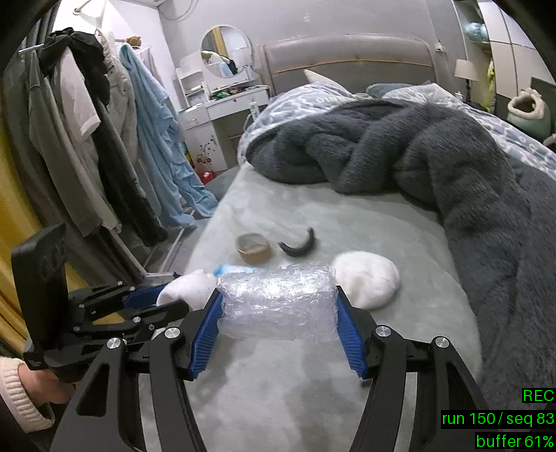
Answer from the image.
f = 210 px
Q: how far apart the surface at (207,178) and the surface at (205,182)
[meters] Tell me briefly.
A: 0.05 metres or so.
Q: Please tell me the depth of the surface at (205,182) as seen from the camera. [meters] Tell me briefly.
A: It's 1.61 metres away.
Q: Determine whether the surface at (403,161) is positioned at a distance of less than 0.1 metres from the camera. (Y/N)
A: N
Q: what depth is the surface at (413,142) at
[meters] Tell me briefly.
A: About 0.23 metres from the camera.
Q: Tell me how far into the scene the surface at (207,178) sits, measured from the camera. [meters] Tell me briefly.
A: Looks like 1.64 metres.
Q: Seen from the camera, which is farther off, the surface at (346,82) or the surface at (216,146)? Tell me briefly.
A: The surface at (216,146) is further away.
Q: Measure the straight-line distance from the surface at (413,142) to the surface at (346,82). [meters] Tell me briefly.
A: They're about 1.51 metres apart.
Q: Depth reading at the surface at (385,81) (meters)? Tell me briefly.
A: Estimated at 1.21 metres.
